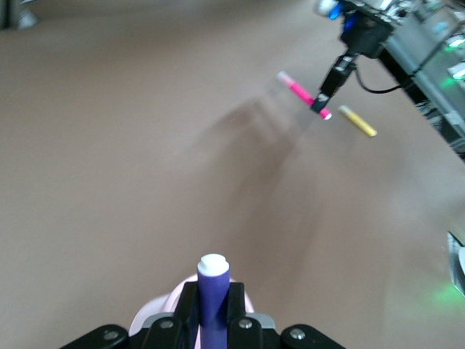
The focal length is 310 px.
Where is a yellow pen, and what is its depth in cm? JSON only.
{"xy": [351, 115], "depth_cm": 86.7}
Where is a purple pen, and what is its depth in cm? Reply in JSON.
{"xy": [212, 267], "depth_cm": 14.8}
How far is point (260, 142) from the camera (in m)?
0.59
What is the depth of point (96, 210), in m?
0.35
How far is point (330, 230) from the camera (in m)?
0.58
